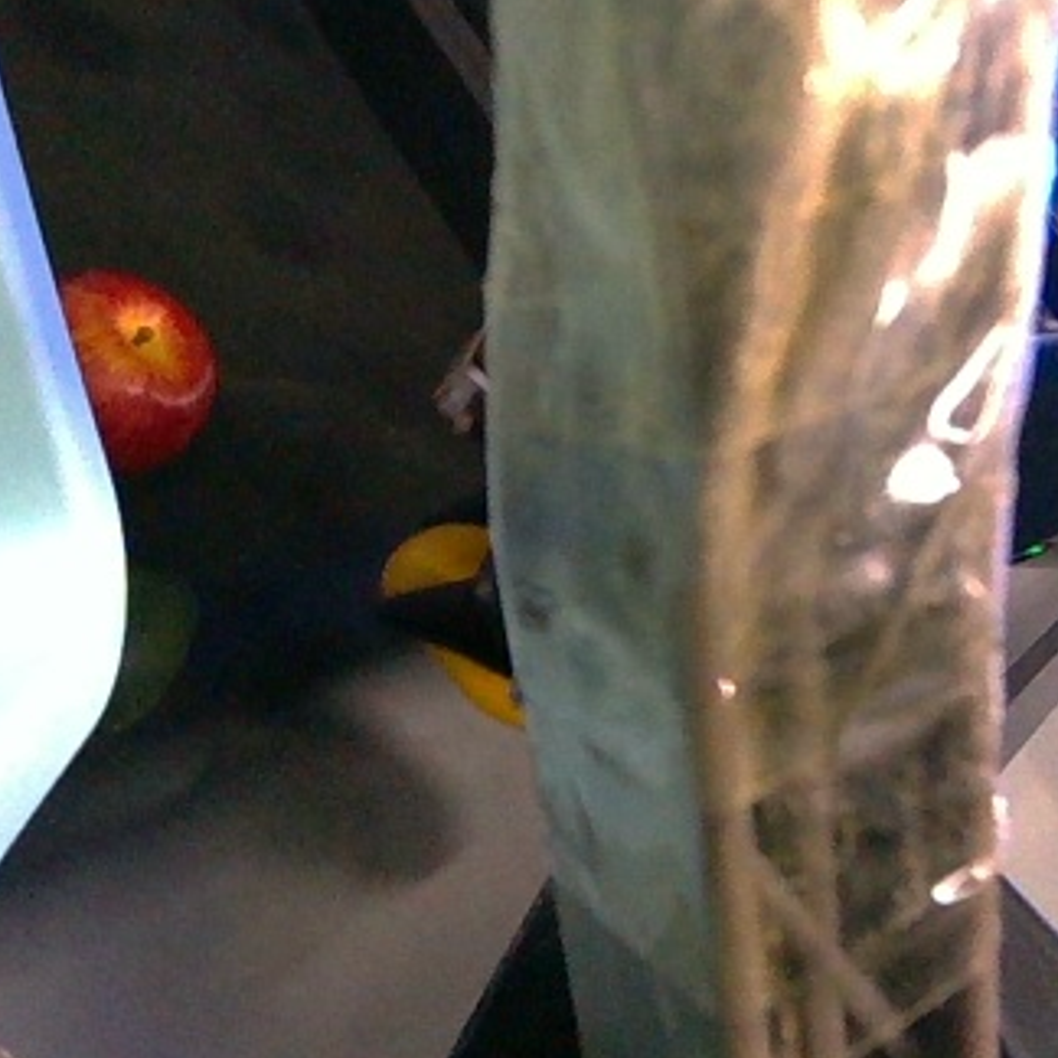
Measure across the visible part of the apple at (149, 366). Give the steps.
Actual size ~ 7.4 cm
Edges: (122, 273), (175, 455)
Apparent size = sqrt((175 - 122)**2 + (455 - 273)**2) = 190 px
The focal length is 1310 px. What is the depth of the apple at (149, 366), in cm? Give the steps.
Depth = focal length * actual size / apparent size = 1310 * 7.4 / 190 = 51.0 cm
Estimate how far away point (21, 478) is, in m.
0.213
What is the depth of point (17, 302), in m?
0.203
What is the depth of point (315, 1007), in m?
0.468
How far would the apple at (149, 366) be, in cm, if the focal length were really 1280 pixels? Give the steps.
Depth = focal length * actual size / apparent size = 1280 * 7.4 / 190 = 49.9 cm
